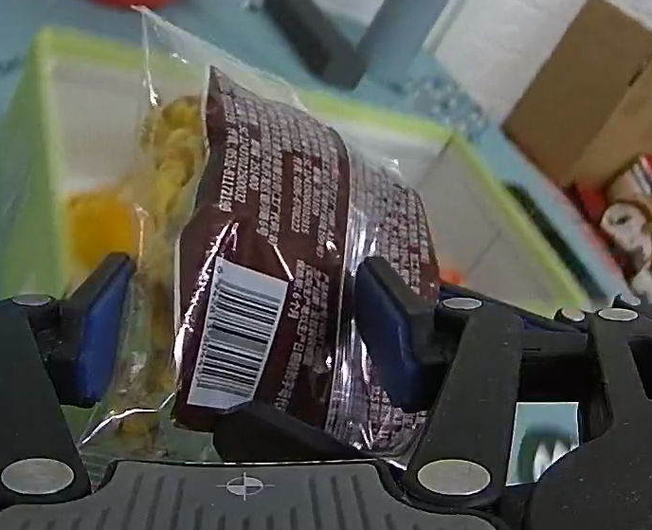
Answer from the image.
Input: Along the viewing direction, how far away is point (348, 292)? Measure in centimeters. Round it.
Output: Maybe 15 centimeters.
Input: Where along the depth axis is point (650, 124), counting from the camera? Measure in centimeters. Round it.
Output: It's about 96 centimeters away.
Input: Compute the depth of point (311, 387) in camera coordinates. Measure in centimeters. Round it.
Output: It's roughly 14 centimeters from the lens.
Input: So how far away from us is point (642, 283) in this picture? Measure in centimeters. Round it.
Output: Approximately 87 centimeters.
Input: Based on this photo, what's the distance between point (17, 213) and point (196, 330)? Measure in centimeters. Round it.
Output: Approximately 19 centimeters.
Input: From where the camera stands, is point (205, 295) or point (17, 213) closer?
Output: point (205, 295)
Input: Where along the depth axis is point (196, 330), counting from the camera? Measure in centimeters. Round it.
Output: Close to 13 centimeters.
